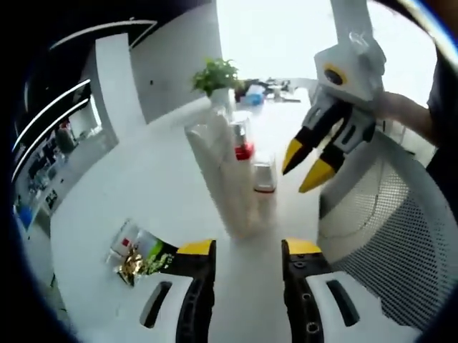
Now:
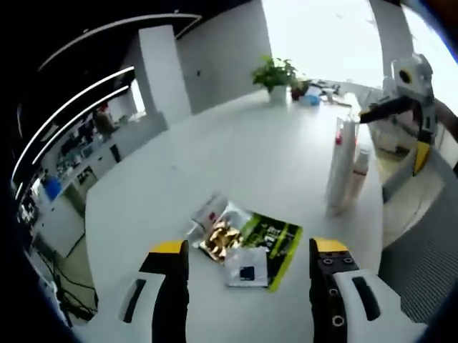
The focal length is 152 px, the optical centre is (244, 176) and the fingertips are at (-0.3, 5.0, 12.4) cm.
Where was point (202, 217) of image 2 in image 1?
[117, 244]
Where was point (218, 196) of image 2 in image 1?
[130, 222]
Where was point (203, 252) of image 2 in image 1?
[120, 277]
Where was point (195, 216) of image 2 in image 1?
[111, 244]
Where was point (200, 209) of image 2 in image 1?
[116, 235]
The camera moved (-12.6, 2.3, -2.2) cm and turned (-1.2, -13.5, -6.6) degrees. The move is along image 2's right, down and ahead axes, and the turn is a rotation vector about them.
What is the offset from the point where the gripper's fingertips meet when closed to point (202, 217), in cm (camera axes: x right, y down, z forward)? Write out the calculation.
Same point in image 1: (117, 244)
Lens distortion: too large to triangulate
Estimated depth ≈ 26.1 cm
Right of the camera ≈ -7.5 cm
Down from the camera ≈ 7.6 cm
From the fingertips = (right, down, depth) - fingertips = (-7.5, 7.6, 26.1) - (-0.3, 5.0, 12.4) = (-7.2, 2.6, 13.7) cm
Would closing now pinch that exact spot? no
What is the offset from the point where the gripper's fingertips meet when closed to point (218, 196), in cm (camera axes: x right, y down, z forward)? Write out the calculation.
Same point in image 1: (130, 222)
Lens distortion: too large to triangulate
Estimated depth ≈ 29.8 cm
Right of the camera ≈ -5.1 cm
Down from the camera ≈ 4.1 cm
From the fingertips = (right, down, depth) - fingertips = (-5.1, 4.1, 29.8) - (-0.3, 5.0, 12.4) = (-4.8, -0.9, 17.4) cm
Would closing now pinch that exact spot? no
